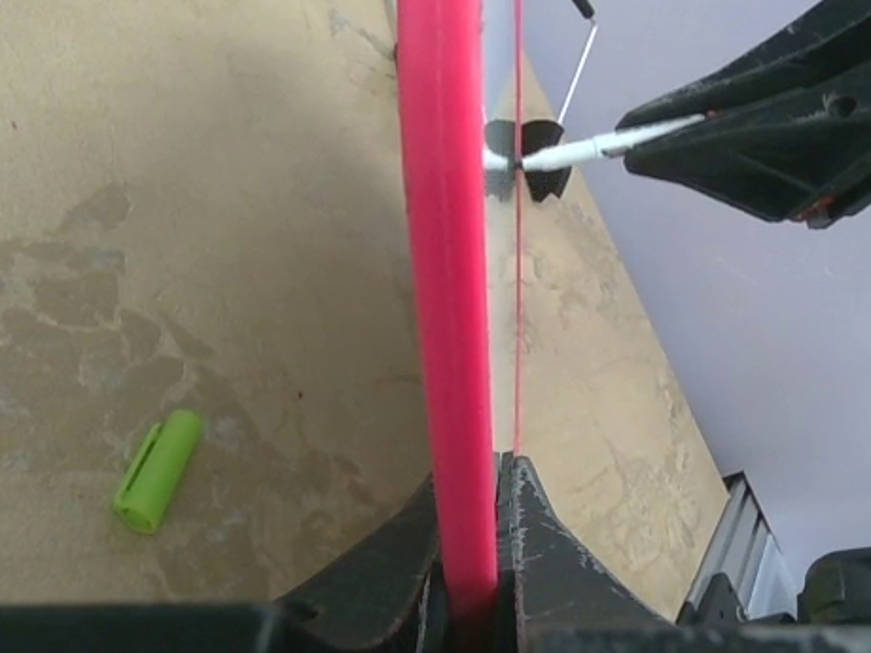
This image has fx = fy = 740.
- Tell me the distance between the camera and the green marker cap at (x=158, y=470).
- approximately 0.230 meters
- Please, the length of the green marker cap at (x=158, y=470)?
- approximately 0.042 meters
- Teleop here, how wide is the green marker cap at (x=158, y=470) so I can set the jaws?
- approximately 0.015 meters
